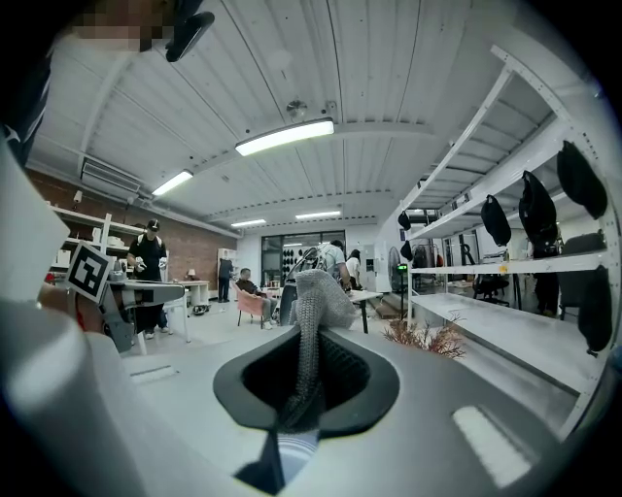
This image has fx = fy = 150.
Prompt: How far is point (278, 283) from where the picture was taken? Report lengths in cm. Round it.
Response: 509 cm from the camera.

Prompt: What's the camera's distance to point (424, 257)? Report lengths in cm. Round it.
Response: Maybe 445 cm.

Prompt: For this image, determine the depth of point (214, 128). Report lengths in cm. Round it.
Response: Point (214, 128) sits about 150 cm away.

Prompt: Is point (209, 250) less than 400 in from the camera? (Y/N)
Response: Y

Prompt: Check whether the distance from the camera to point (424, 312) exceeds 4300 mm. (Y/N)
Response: N

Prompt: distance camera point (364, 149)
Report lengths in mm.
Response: Around 2098 mm.

